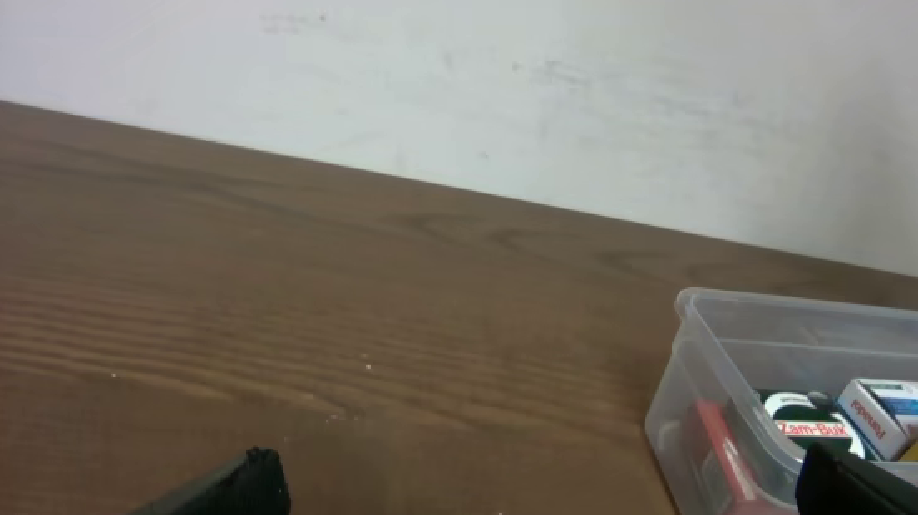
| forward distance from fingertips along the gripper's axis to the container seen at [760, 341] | 22.3 centimetres. |
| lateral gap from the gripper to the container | Right by 14.8 centimetres. |
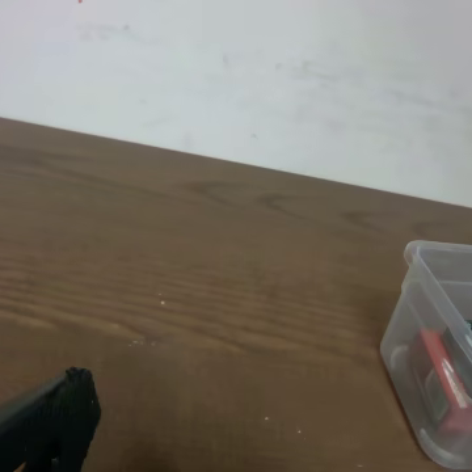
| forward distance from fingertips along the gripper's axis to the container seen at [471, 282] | 22.4 centimetres. |
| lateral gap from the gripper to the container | Right by 14.9 centimetres. |
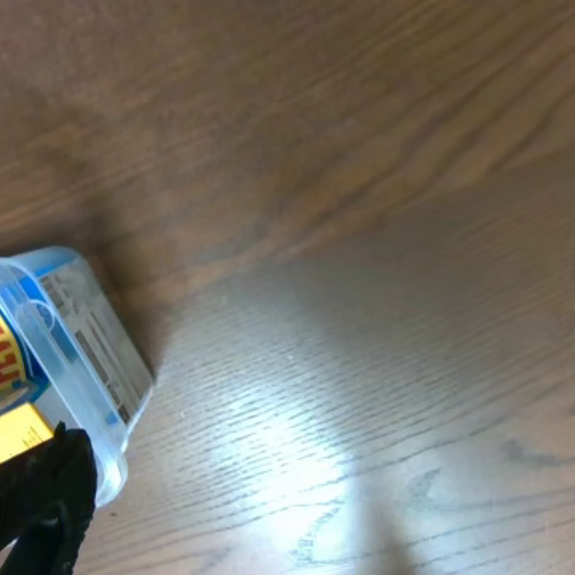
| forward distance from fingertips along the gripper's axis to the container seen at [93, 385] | 14.7 centimetres. |
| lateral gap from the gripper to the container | Left by 13.3 centimetres. |
